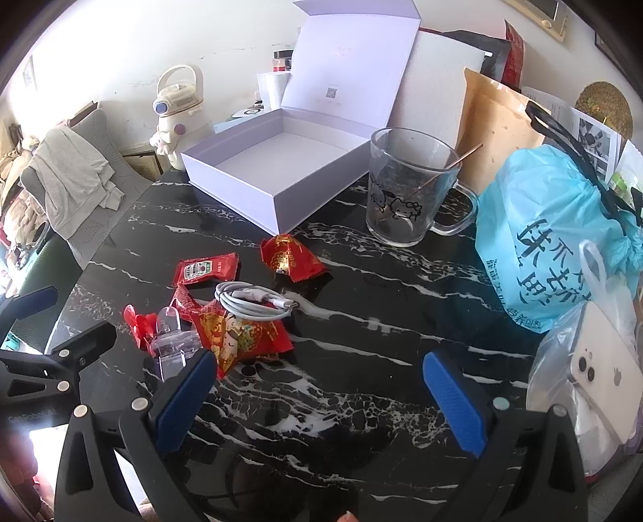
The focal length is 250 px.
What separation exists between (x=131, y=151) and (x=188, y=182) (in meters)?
0.851

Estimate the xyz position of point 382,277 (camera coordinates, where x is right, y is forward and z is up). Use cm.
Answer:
(6.3, 24.3, 0.1)

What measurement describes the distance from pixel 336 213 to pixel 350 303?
0.123 metres

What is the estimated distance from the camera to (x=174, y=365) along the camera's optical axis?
172 mm

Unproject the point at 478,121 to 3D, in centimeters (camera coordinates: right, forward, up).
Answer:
(22.1, 23.9, 21.8)

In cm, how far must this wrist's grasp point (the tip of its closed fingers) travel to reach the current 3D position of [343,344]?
8.1

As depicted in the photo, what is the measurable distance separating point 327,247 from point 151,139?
371 millimetres

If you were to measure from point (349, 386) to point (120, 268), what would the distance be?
315mm

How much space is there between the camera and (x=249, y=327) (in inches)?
6.81

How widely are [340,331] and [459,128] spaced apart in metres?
0.316

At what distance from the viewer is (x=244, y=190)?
0.821 ft

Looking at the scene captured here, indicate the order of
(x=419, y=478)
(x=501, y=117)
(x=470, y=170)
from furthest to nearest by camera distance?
1. (x=470, y=170)
2. (x=501, y=117)
3. (x=419, y=478)

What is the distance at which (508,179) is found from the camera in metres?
0.172

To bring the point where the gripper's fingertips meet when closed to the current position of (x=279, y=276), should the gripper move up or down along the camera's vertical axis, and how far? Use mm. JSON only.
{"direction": "up", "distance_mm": 38}

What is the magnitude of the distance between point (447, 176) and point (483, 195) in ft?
0.480

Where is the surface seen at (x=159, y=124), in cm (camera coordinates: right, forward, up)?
(-26.9, 28.8, 25.7)

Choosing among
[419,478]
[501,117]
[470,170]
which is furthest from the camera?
[470,170]

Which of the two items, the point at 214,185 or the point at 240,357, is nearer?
the point at 240,357

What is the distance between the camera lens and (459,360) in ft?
0.629

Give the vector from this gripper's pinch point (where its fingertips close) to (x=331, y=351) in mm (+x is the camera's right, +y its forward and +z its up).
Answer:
(9, 73, -25)

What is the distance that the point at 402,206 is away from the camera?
20.9 cm

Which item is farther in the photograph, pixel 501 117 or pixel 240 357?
pixel 501 117

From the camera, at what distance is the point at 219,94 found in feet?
1.807

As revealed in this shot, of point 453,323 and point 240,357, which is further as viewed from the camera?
point 453,323

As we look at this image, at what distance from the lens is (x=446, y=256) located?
259mm

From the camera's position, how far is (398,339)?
0.206 metres

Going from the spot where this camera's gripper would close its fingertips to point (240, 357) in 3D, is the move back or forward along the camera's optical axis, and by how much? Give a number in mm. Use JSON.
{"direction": "forward", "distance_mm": 42}
